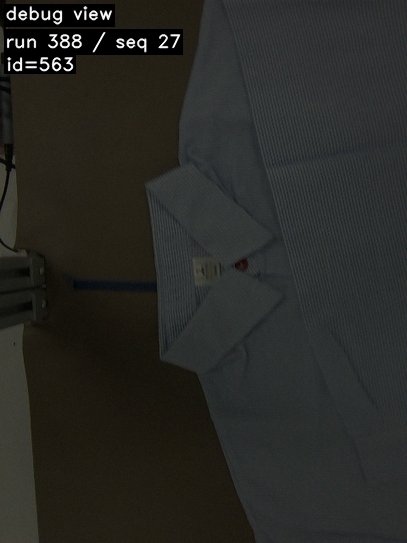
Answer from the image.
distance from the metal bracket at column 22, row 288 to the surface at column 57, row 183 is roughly 0.11 meters
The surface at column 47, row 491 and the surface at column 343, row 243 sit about 0.40 meters from each other.
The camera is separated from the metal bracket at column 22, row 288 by 0.36 meters.
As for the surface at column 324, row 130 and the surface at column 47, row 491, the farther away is the surface at column 47, row 491.
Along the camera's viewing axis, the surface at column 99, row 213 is 0.38 meters out.
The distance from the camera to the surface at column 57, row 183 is 0.39 meters.
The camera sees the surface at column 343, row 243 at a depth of 0.34 meters.
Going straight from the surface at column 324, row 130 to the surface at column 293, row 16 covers 0.10 meters.
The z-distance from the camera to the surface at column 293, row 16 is 0.34 meters.
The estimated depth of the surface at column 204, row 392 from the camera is 0.38 meters.
